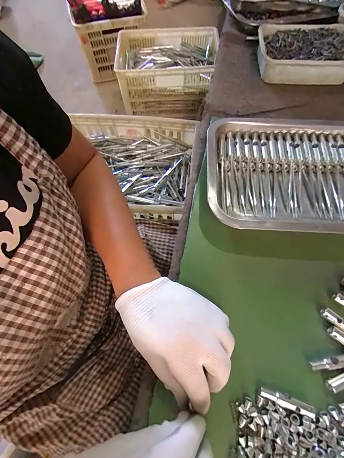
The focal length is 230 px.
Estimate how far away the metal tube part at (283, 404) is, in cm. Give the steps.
Opposite edges: (259, 391), (315, 413)
Real size ≈ 6.0 cm
Size in pixels = √((315 − 259)² + (413 − 391)²) = 60 px
Distance from the camera = focal length × real size ÷ size in pixels = 230 × 6.0 ÷ 60 = 23.0 cm
